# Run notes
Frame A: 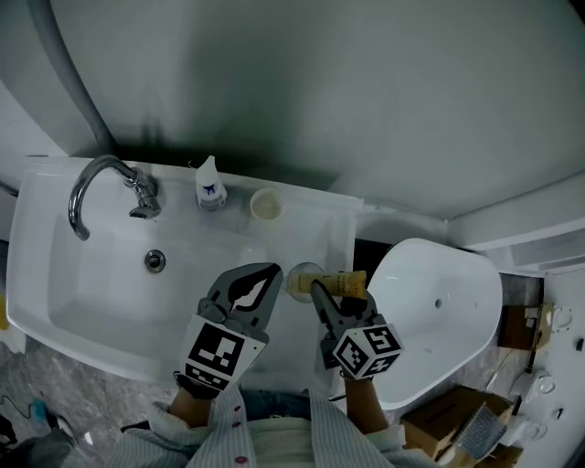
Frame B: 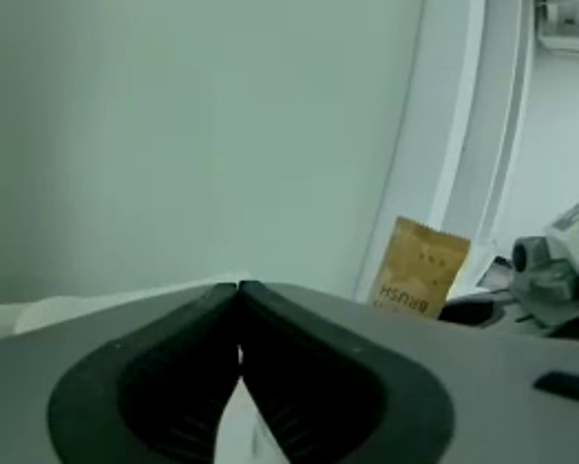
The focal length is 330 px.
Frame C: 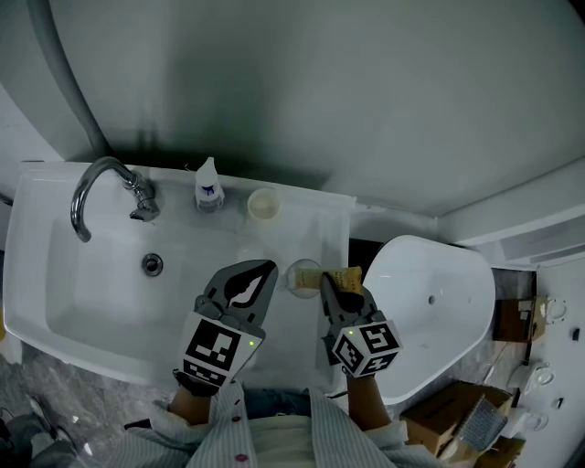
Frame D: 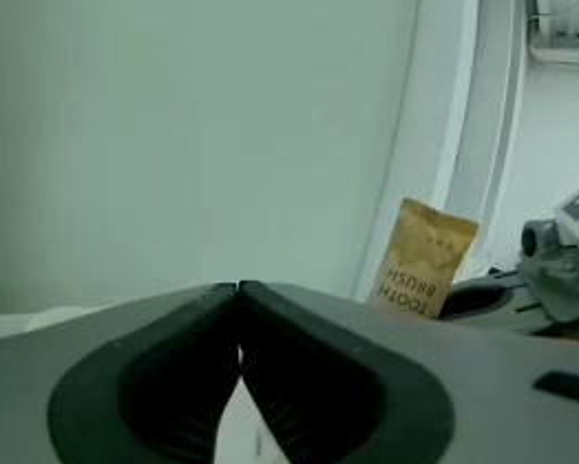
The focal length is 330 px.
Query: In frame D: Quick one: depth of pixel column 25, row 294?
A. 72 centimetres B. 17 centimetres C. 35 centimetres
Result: C
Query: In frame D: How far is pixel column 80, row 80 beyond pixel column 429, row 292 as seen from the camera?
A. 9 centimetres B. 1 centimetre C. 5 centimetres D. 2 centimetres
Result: A
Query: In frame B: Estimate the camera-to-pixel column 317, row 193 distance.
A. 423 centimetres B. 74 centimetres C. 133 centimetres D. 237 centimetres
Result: B
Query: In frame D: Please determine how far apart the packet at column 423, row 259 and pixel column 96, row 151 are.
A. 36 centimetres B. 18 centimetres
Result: A
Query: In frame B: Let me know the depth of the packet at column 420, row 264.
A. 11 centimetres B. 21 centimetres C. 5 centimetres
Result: B
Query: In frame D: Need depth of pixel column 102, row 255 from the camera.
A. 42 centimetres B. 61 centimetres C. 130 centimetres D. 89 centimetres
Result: A
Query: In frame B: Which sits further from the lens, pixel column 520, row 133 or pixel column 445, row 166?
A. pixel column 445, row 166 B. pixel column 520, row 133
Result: B
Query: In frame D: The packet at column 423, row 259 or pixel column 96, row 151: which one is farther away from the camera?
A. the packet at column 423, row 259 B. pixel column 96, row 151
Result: B
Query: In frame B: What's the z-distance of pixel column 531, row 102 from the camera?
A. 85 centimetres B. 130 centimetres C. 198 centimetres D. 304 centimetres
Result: D
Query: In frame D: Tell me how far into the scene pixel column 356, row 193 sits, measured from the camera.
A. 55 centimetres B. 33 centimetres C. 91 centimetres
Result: C
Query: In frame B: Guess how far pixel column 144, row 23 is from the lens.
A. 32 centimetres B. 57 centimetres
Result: A
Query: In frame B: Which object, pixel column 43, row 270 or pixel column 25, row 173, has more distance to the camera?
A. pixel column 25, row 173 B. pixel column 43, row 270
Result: B
